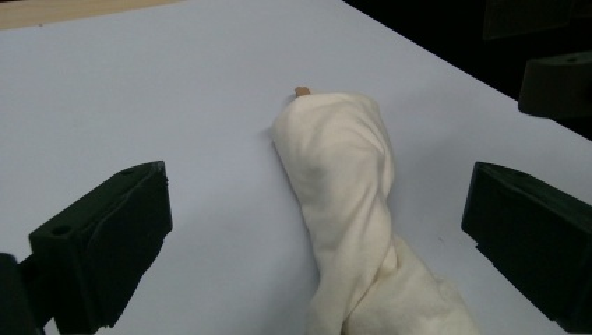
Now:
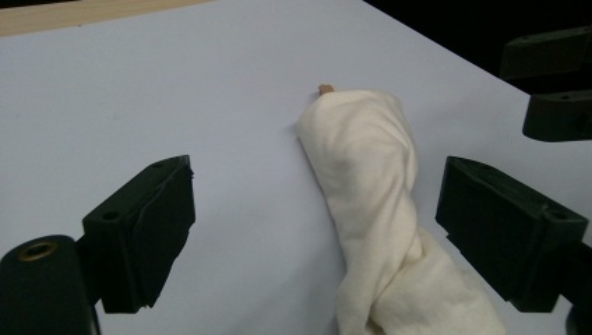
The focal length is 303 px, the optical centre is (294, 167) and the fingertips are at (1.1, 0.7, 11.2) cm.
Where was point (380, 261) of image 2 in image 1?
[352, 275]
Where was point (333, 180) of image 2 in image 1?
[306, 187]
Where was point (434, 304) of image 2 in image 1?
[409, 319]
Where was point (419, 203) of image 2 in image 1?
[395, 210]
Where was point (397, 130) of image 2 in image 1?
[372, 134]
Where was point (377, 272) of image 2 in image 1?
[348, 286]
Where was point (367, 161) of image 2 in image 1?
[341, 167]
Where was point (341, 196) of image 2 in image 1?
[315, 204]
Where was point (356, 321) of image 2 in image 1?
out of view
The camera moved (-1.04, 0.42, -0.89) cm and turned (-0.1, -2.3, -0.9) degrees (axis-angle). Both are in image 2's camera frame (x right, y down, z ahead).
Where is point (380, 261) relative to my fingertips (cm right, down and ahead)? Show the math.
Match in image 1: (352, 275)
Lens distortion: small
Without the rotation = (352, 275) rotated by (0.1, 2.3, 0.9) degrees = (363, 276)
Parallax in x = 363 - 380 = -17 px
Pixels from centre = 363 - 294 = 69 px
Depth = (focal length * move right - pixels from centre * move ahead) / parallax = (303 * (-1.04) - 69 * (-0.89)) / (-17) = (-315.12 - (-61.41)) / (-17) = -253.71 / (-17) = 14.9 cm
Right of the camera = (x - centre x) * depth / focal length = (380 - 294) * 14.9 / 303 = 4.2 cm
Down from the camera = (y - centre y) * depth / focal length = (261 - 167) * 14.9 / 303 = 4.6 cm
Offset = (right, down, depth) - fingertips = (4.2, 4.6, 14.9) - (1.1, 0.7, 11.2) = (3.1, 3.9, 3.7) cm
Between the fingers? no
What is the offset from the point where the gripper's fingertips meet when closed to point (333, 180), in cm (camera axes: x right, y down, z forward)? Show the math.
Match in image 1: (306, 187)
Lens distortion: small
Without the rotation = (306, 187) rotated by (0.1, 2.3, 0.9) degrees = (318, 187)
Parallax in x = 318 - 333 = -15 px
Pixels from centre = 318 - 294 = 24 px
Depth = (focal length * move right - pixels from centre * move ahead) / parallax = (303 * (-1.04) - 24 * (-0.89)) / (-15) = (-315.12 - (-21.36)) / (-15) = -293.76 / (-15) = 19.6 cm
Right of the camera = (x - centre x) * depth / focal length = (333 - 294) * 19.6 / 303 = 2.5 cm
Down from the camera = (y - centre y) * depth / focal length = (180 - 167) * 19.6 / 303 = 0.8 cm
Offset = (right, down, depth) - fingertips = (2.5, 0.8, 19.6) - (1.1, 0.7, 11.2) = (1.4, 0.1, 8.4) cm
Between the fingers? no
